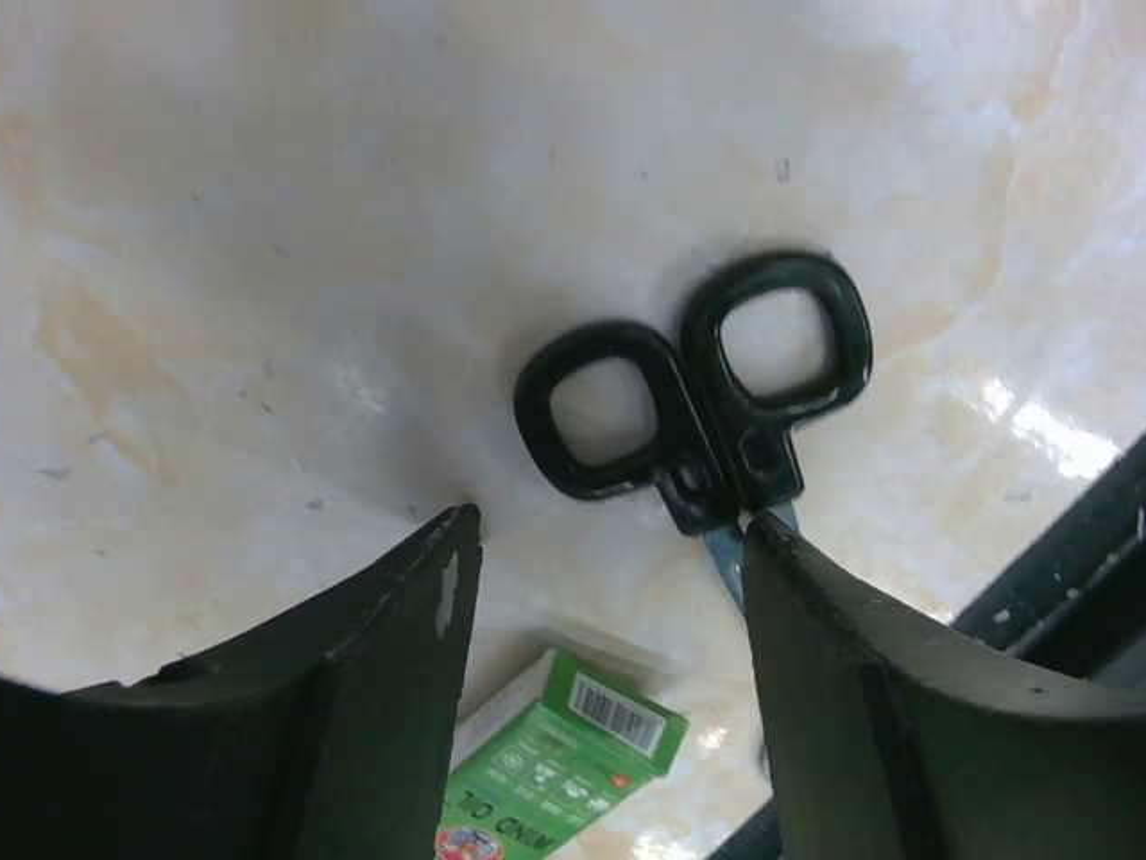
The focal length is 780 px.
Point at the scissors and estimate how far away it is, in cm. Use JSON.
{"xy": [720, 466], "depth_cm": 14.4}
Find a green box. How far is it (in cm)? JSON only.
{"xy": [566, 742], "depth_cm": 15.7}
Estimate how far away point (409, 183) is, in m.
0.12
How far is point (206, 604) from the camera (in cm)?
15.7
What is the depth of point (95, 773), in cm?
4.5
